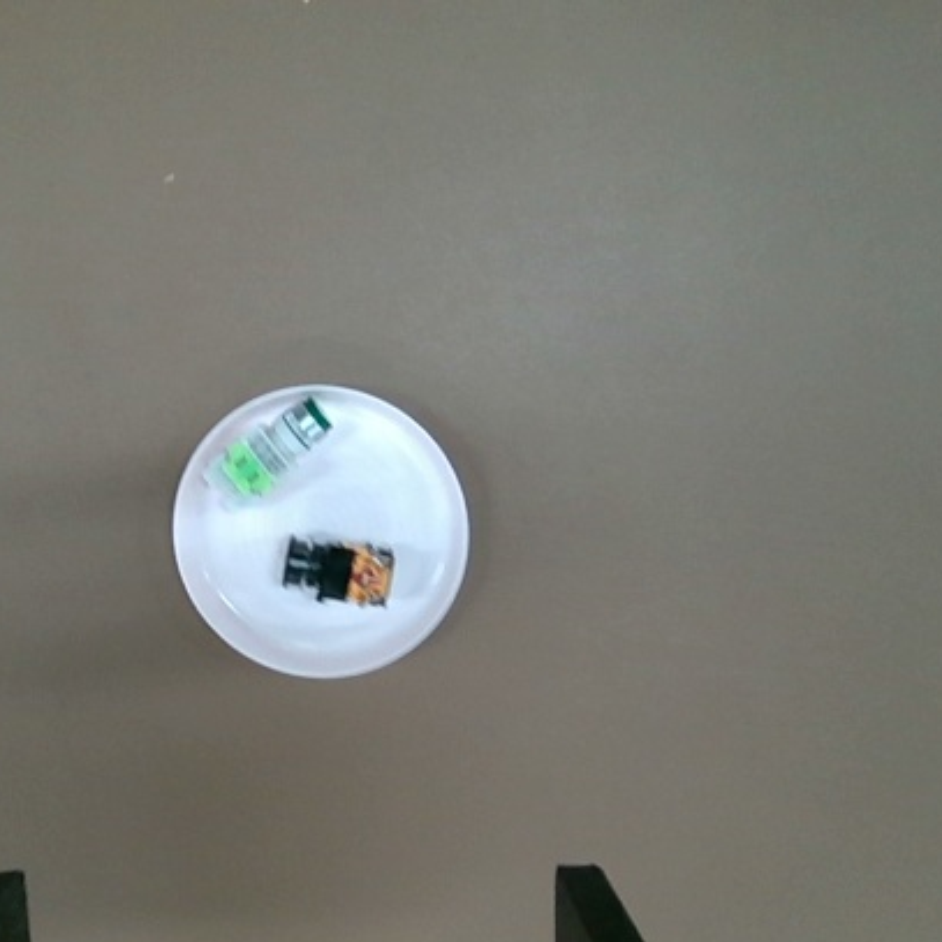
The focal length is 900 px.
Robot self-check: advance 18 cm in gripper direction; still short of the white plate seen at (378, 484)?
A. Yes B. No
A.
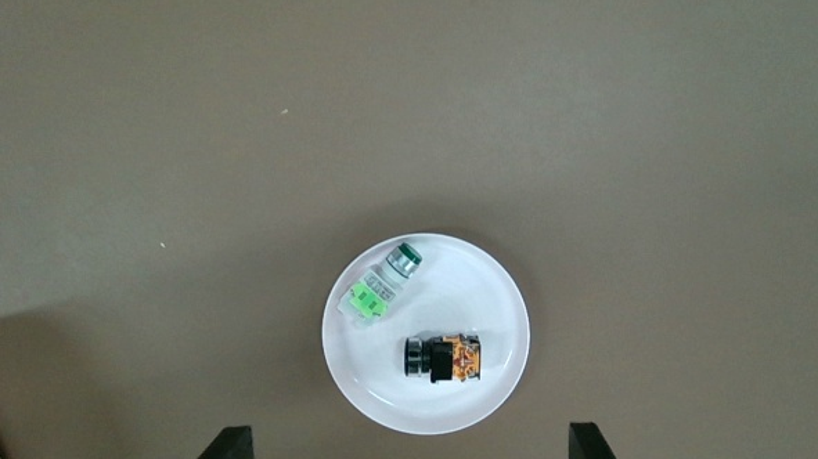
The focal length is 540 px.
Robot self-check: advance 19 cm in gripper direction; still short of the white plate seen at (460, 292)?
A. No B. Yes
B.
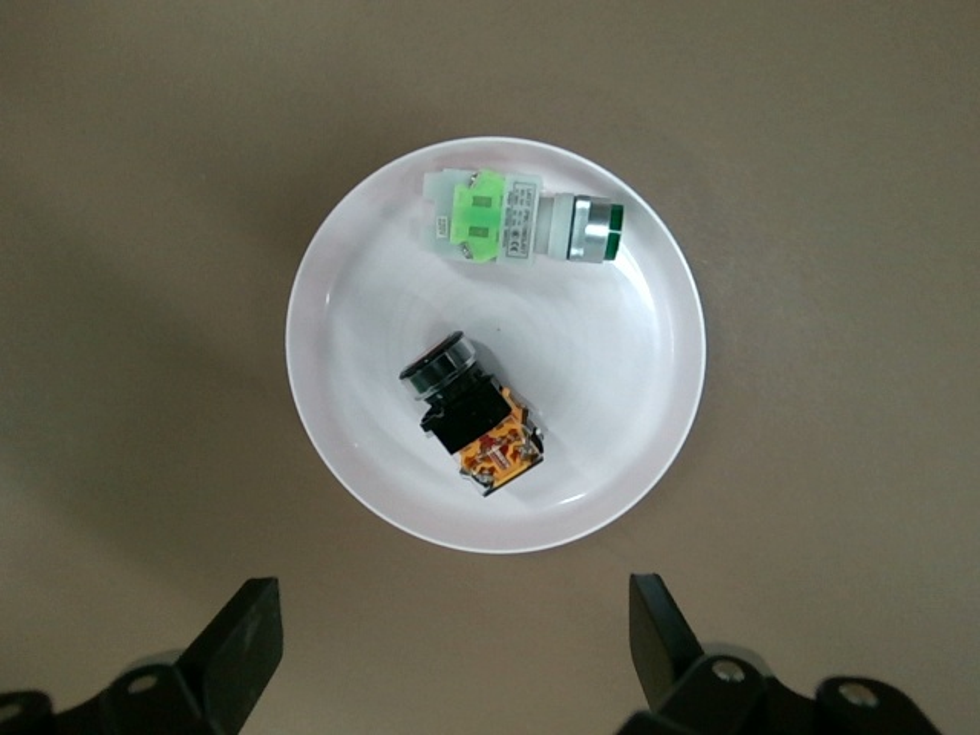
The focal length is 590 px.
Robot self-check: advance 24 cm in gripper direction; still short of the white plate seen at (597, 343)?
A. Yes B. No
B.
